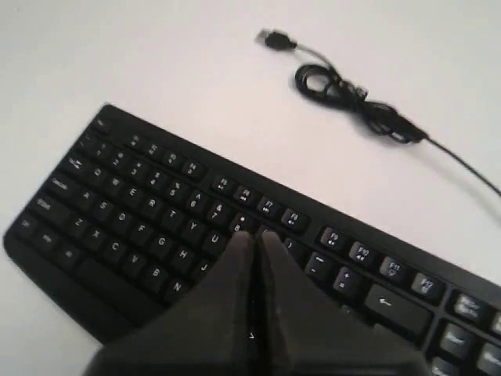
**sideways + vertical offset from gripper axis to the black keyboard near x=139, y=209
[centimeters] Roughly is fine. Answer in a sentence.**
Go 8 cm to the left and 5 cm down.

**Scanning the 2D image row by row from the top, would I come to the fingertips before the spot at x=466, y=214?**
No.

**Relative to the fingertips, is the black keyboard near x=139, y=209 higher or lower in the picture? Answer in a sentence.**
The black keyboard near x=139, y=209 is higher in the picture.

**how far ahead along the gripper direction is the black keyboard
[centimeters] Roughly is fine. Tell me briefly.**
Still 15 cm.

